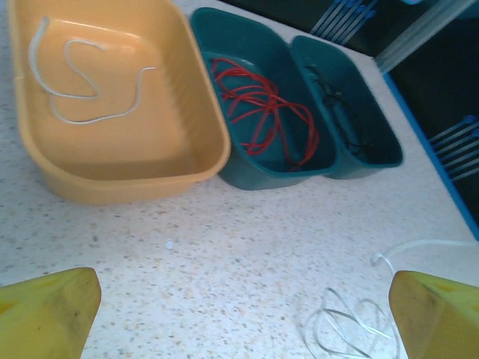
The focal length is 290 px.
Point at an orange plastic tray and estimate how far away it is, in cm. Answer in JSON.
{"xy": [112, 183], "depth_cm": 20.3}
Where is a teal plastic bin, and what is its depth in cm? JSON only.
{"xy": [251, 173], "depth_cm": 29.5}
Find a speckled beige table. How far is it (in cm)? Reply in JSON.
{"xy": [224, 247], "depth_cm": 30.0}
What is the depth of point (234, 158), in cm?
29.2
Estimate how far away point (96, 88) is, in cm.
30.2
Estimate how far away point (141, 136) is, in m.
0.305
